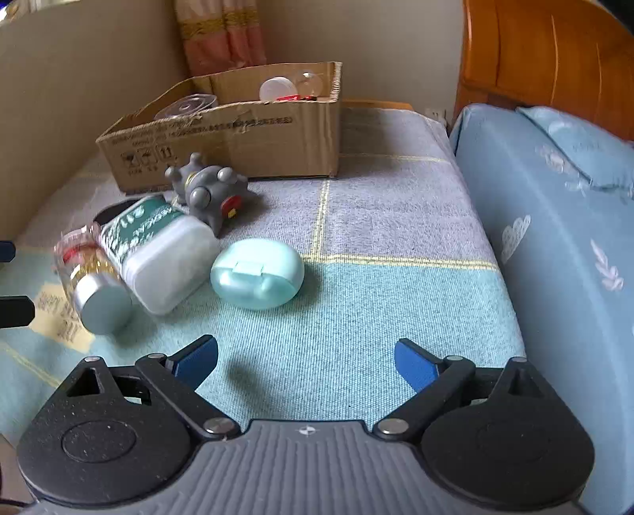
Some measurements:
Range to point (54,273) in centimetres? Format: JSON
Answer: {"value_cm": 21.9}
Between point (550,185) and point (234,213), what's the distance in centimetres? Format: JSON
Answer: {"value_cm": 62.9}
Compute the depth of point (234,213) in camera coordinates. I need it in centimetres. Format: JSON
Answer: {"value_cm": 22.7}
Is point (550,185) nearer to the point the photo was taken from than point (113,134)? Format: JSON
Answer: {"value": false}
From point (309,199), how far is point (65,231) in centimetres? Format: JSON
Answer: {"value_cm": 29.0}
